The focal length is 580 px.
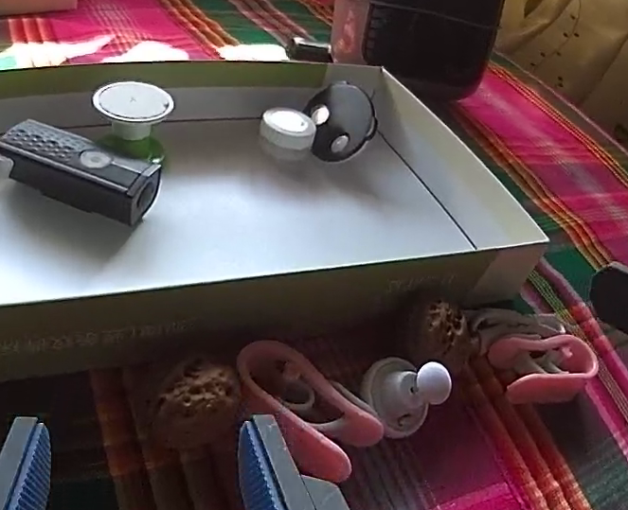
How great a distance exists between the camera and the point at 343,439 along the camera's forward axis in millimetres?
173

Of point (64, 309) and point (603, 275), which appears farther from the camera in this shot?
point (603, 275)

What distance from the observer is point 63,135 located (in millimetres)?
216

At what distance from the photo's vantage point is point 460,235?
28.1 centimetres

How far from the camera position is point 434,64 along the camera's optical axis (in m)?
0.375

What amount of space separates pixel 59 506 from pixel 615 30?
853mm

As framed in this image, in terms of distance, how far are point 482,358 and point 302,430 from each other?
0.098 metres

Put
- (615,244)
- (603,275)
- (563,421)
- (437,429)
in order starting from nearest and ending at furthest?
(603,275)
(437,429)
(563,421)
(615,244)

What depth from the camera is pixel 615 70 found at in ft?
2.711

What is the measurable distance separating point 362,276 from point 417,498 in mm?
73

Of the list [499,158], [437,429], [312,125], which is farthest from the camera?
[499,158]

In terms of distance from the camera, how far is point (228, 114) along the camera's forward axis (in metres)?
0.296

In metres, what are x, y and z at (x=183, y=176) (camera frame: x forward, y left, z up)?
(0.252, 0.057, 0.035)

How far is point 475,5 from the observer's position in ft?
1.163

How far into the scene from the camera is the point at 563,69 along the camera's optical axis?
2.502ft

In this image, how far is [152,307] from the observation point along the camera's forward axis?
0.158 m

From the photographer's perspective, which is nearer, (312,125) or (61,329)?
(61,329)

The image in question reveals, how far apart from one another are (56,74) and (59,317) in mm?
143

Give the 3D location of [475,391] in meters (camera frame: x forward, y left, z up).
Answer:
(0.212, -0.063, -0.049)

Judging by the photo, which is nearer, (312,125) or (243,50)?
(312,125)

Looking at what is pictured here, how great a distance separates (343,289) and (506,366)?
7.9cm

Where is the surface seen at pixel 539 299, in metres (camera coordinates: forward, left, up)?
(0.267, -0.110, -0.019)
